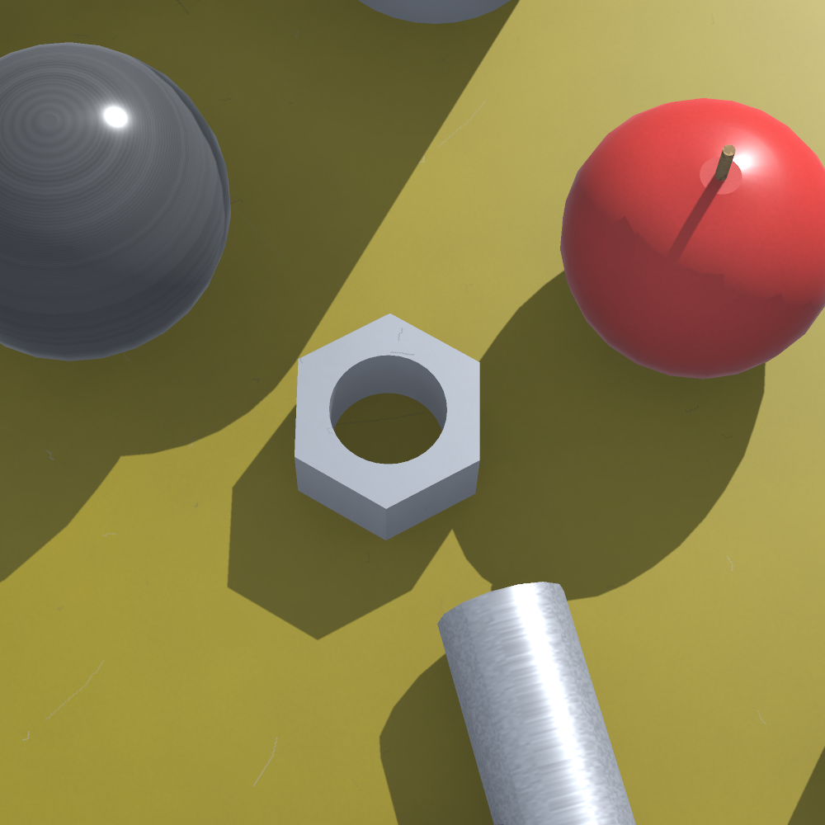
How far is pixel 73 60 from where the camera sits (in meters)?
0.401

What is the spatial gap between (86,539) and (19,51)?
0.104 meters

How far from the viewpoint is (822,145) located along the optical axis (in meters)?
0.467

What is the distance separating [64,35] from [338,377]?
0.120m

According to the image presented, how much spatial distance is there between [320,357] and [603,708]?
94 mm

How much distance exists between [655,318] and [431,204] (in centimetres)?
7.6

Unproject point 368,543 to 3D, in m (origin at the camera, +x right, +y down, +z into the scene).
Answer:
(-0.009, 0.028, 0.428)

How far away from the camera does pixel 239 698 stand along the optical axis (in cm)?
41.4

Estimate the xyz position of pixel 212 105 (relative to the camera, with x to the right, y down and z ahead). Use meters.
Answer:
(-0.047, -0.072, 0.469)

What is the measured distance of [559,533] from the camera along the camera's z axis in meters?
0.429

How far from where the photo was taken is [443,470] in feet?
1.354

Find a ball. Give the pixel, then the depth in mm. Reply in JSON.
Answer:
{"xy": [101, 202], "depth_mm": 389}

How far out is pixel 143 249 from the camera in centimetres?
39.6

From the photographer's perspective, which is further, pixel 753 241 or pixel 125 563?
pixel 125 563

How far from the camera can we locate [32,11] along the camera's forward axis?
478 millimetres

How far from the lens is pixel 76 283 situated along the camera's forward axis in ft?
1.291

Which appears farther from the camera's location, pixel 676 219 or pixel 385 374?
pixel 385 374
